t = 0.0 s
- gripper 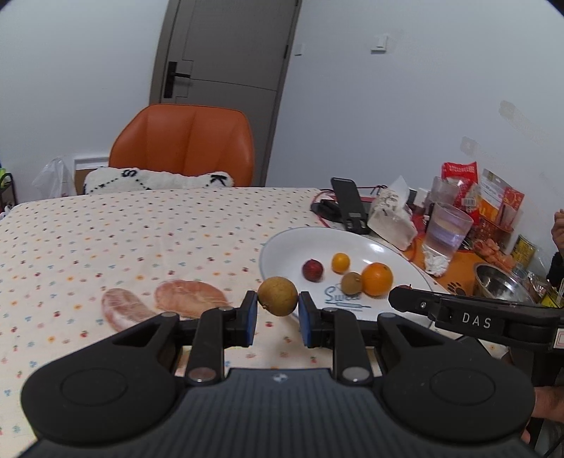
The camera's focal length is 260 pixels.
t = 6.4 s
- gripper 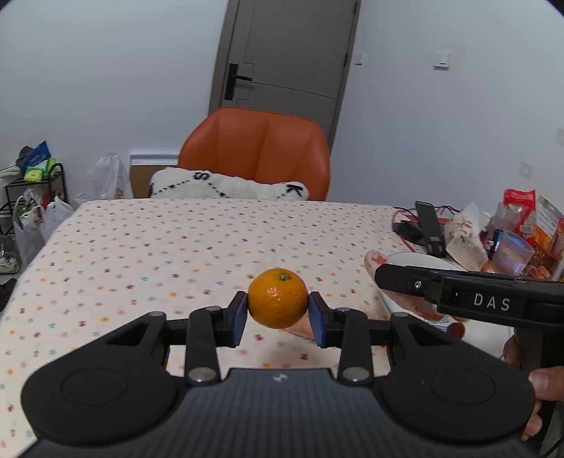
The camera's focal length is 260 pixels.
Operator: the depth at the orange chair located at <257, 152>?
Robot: 812 mm
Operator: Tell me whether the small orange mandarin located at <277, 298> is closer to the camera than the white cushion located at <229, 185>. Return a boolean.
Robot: true
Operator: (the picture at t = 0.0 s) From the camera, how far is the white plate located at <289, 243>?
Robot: 323 mm
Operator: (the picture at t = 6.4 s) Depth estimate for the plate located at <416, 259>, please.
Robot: 342 mm
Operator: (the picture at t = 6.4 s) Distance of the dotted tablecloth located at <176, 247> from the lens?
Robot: 332 mm
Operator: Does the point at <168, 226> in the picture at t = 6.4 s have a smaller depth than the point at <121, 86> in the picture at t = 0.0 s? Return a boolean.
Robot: true
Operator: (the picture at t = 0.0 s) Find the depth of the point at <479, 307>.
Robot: 113 mm
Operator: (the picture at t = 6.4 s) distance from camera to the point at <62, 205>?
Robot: 1009 mm
